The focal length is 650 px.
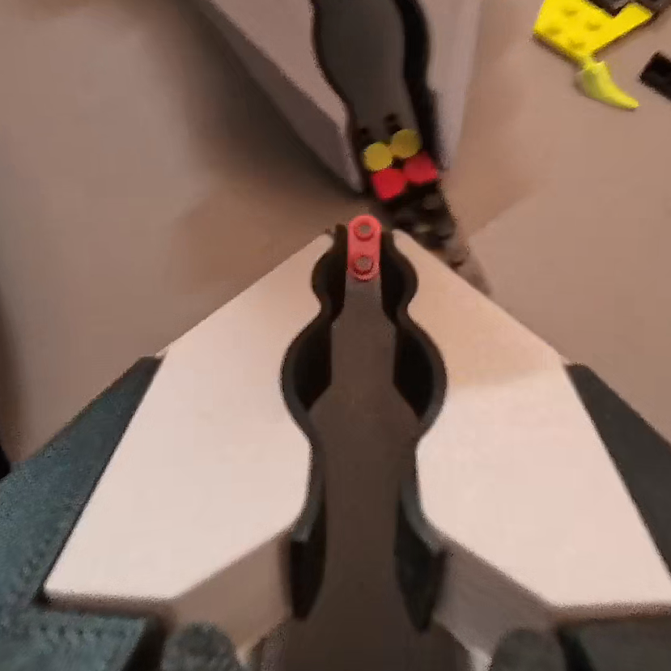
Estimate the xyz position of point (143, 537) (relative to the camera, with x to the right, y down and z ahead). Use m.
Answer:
(-0.020, 0.021, 0.072)

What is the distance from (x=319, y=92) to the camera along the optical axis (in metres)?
0.147

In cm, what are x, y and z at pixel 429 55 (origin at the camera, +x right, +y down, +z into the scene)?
(2.2, -6.5, 14.5)

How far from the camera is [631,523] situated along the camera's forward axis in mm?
71

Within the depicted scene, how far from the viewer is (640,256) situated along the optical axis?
6.56 inches

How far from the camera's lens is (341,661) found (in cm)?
15.3

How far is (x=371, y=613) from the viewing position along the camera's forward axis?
0.155 metres

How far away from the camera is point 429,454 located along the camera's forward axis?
8.0 centimetres

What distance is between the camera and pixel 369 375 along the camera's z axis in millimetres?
166

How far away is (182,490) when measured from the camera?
7.7 cm

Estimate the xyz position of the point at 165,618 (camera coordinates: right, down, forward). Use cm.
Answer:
(-1.6, 2.7, 6.6)

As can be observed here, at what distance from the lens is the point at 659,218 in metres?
0.168
